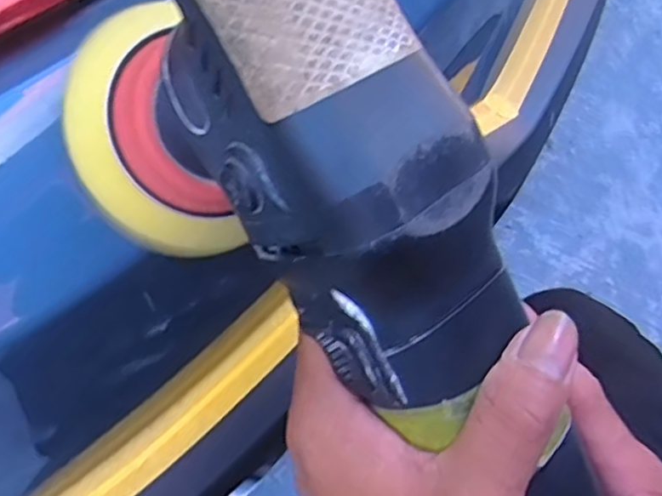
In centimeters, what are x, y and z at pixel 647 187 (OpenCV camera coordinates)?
(56.1, -10.6, 114.2)

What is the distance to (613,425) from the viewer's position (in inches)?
9.52

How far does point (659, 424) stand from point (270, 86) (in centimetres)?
53.9

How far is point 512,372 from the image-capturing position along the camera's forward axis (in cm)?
18.5

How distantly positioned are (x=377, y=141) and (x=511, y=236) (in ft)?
3.227

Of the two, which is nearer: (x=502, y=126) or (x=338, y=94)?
(x=338, y=94)

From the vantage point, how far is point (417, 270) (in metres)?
0.183

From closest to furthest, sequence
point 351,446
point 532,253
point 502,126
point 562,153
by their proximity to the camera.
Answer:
1. point 351,446
2. point 502,126
3. point 532,253
4. point 562,153

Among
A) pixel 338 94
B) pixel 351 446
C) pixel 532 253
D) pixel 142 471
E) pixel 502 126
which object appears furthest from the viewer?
pixel 532 253

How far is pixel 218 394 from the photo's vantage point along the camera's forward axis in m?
0.430

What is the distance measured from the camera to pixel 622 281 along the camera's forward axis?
1.043 m

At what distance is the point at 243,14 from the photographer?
16.5cm

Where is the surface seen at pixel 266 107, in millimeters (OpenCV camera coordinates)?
(-16, -36, 171)

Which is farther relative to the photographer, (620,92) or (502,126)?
(620,92)

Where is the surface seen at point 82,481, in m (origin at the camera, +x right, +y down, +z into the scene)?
(-0.143, 0.134, 0.414)

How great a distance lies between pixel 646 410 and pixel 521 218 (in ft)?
1.922

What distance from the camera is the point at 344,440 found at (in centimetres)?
20.9

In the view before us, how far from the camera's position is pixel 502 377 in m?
0.186

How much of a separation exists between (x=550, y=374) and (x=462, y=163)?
6.3 centimetres

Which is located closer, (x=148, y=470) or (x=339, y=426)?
(x=339, y=426)

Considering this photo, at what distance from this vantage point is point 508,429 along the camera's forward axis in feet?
0.591

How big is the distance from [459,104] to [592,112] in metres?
1.217

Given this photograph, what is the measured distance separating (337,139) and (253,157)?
0.086 feet
